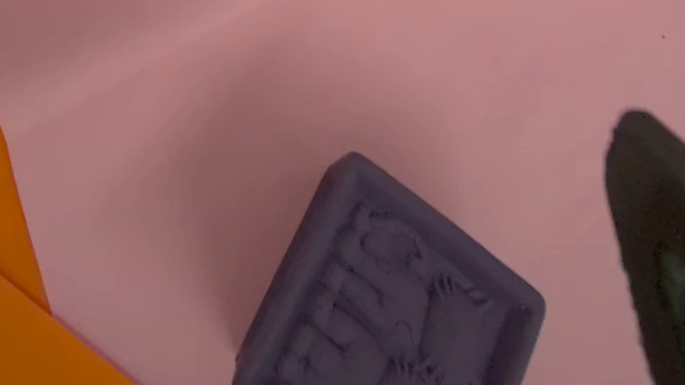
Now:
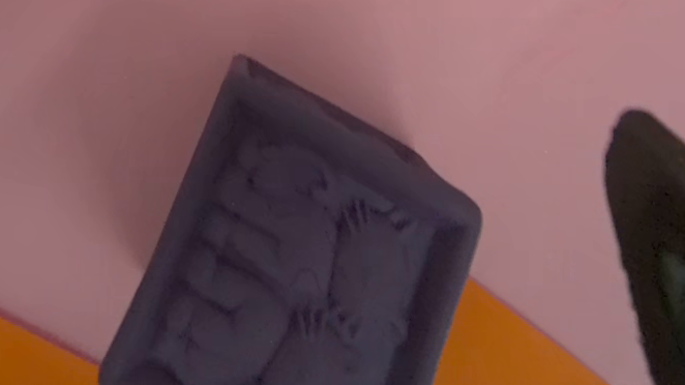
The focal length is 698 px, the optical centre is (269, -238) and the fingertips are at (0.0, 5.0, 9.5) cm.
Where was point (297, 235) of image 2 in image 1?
[397, 293]
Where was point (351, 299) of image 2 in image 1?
[437, 355]
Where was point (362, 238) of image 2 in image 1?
[449, 305]
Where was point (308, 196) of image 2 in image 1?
[406, 264]
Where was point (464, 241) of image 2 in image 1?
[530, 322]
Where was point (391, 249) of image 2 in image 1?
[472, 320]
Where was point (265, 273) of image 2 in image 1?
[370, 321]
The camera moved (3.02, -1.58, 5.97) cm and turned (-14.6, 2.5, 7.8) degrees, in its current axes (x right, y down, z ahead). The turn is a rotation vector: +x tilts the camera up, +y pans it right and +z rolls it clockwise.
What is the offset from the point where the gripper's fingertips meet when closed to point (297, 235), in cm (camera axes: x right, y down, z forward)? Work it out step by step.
Match in image 1: (397, 293)
Lens distortion: small
Corrected for the turn = (397, 293) rotated by (14.6, -2.5, -7.8) degrees = (400, 35)
Parallax in y = 35 - 235 = -200 px
Pixels from centre = 35 - (-238) = 273 px
Depth = (focal length × move down - pixels from centre × move ahead) / parallax = (698 × (-1.58) - 273 × 5.97) / (-200) = (-1102.84 - 1629.81) / (-200) = -2732.65 / (-200) = 13.7 cm
Right of the camera ≈ 0.6 cm
Down from the camera ≈ 8.7 cm
From the fingertips = (right, down, depth) - fingertips = (0.6, 8.7, 13.7) - (0.0, 5.0, 9.5) = (0.6, 3.7, 4.2) cm
Between the fingers? no
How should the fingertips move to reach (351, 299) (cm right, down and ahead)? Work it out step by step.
Match in image 1: (437, 355)
Lens distortion: small
Corrected for the turn = (437, 355) rotated by (14.6, -2.5, -7.8) degrees = (438, 75)
Parallax in y = 75 - 299 = -224 px
Pixels from centre = 75 - (-238) = 313 px
Depth = (focal length × move down - pixels from centre × move ahead) / parallax = (698 × (-1.58) - 313 × 5.97) / (-224) = (-1102.84 - 1868.61) / (-224) = -2971.45 / (-224) = 13.3 cm
Right of the camera ≈ 1.6 cm
Down from the camera ≈ 9.6 cm
From the fingertips = (right, down, depth) - fingertips = (1.6, 9.6, 13.3) - (0.0, 5.0, 9.5) = (1.6, 4.6, 3.8) cm
Between the fingers? no
